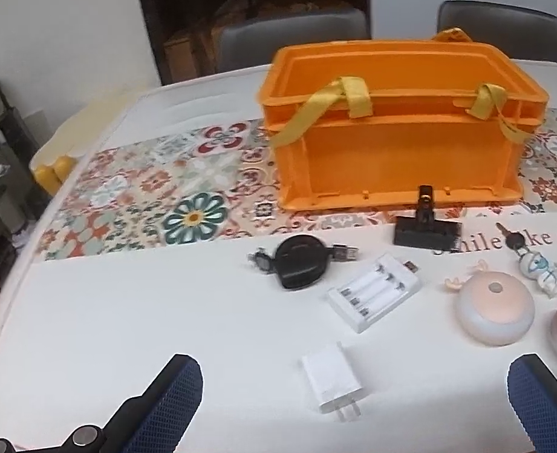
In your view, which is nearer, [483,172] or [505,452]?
[505,452]

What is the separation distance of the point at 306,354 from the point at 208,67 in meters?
1.48

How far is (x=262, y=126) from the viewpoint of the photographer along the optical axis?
24.11 inches

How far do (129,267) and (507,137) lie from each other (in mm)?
445

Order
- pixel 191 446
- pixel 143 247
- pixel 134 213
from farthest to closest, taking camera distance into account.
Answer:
pixel 134 213 > pixel 143 247 > pixel 191 446

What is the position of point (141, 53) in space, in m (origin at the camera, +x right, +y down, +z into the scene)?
(-0.709, -0.843, 1.616)

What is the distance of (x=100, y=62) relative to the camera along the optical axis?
1.64m

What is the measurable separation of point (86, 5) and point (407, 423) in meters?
2.01

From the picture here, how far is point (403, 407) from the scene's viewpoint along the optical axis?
25.1 centimetres

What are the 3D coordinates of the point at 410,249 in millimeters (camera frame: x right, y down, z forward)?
(135, 23, 365)

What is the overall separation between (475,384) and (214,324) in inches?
9.50

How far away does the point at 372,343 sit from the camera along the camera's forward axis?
0.979ft

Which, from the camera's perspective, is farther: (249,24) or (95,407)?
(249,24)

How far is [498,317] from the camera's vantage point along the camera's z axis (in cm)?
25.6

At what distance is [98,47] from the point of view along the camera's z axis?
1.58 meters

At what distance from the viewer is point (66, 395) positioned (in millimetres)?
315

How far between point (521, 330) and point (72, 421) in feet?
1.41

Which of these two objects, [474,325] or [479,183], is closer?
[474,325]

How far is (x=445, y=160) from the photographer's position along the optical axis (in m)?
0.37

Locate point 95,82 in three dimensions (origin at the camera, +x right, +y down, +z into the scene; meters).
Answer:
(-1.002, -0.757, 1.710)

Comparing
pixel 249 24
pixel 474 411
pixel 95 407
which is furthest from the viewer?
pixel 249 24

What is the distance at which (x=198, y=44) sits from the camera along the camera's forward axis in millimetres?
1405

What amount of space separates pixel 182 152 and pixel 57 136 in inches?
55.00
